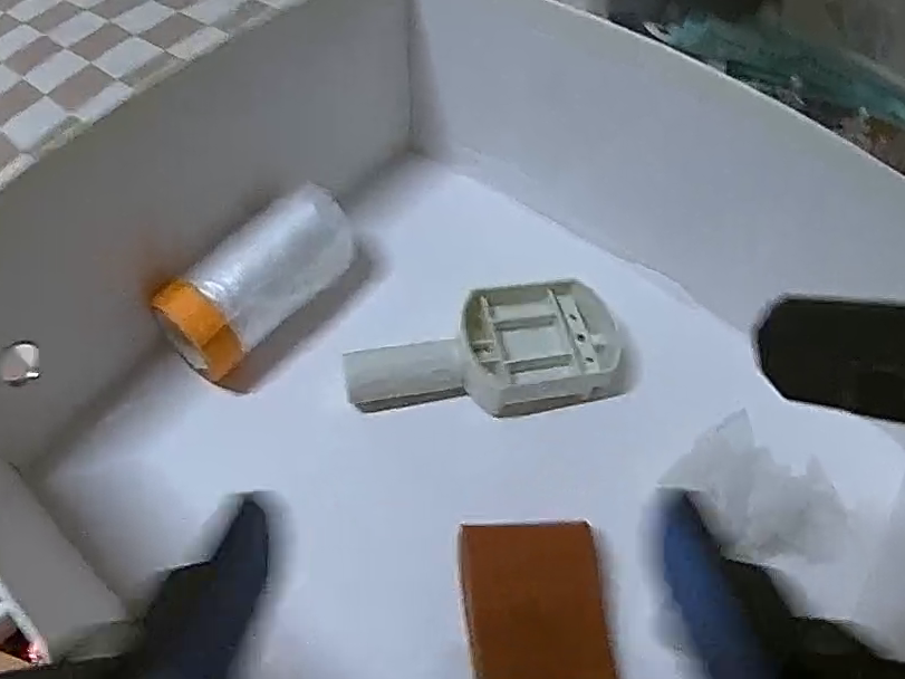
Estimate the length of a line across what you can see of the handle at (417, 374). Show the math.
True span ≈ 4.4 cm
Endpoints: (346, 384), (462, 368)
Apparent span = sqrt((462 - 346)^2 + (384 - 368)^2) = 117 px
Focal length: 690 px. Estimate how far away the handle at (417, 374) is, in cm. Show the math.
Distance from the camera = focal length * true span / apparent span = 690 * 4.4 / 117 = 25.9 cm
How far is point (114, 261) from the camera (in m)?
0.228
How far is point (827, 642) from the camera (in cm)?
7.0
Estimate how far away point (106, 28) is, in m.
0.410
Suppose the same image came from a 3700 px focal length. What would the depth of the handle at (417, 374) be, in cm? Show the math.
Distance from the camera = focal length * true span / apparent span = 3700 * 4.4 / 117 = 139.1 cm
